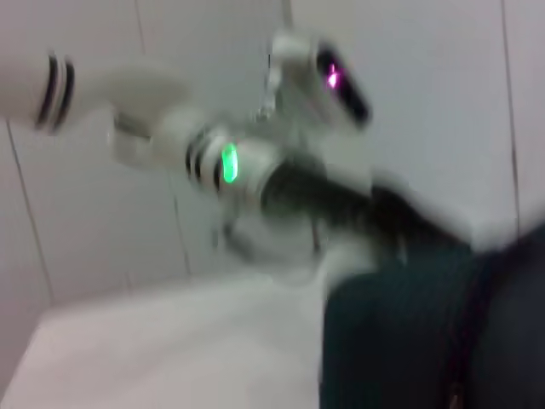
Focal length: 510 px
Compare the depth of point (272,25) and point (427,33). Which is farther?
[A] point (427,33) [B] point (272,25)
B
